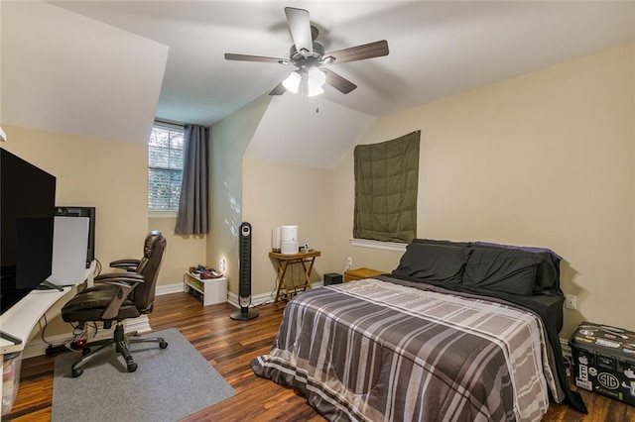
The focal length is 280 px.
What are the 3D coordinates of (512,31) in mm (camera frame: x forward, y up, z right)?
(2088, 1326, 1436)

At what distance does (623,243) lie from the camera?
7.34 feet

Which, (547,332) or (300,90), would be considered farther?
(300,90)

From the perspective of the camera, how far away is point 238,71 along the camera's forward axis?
2758 millimetres

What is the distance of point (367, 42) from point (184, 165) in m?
3.36

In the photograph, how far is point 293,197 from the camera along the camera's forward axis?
423 centimetres

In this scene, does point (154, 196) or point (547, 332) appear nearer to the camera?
point (547, 332)

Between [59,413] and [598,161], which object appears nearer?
[59,413]

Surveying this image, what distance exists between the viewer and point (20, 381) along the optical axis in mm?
2084

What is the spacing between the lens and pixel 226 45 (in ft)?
7.52

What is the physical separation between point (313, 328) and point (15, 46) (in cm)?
291

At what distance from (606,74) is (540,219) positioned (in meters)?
1.27

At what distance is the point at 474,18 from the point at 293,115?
6.85ft

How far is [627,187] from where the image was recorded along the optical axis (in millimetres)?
2217

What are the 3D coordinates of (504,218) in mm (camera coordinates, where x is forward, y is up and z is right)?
(2832, -74, 1868)

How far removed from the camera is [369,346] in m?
1.63

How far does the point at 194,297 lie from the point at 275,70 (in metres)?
3.28

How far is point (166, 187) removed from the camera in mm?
4426

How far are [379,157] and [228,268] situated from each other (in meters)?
2.65

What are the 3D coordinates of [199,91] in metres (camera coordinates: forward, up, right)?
(3.21, 1.35, -1.33)

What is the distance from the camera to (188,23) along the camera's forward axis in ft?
6.69

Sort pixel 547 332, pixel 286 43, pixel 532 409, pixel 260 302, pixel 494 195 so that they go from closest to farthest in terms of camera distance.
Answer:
pixel 532 409 → pixel 547 332 → pixel 286 43 → pixel 494 195 → pixel 260 302

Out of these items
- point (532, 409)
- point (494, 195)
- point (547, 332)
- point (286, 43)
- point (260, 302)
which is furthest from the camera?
point (260, 302)
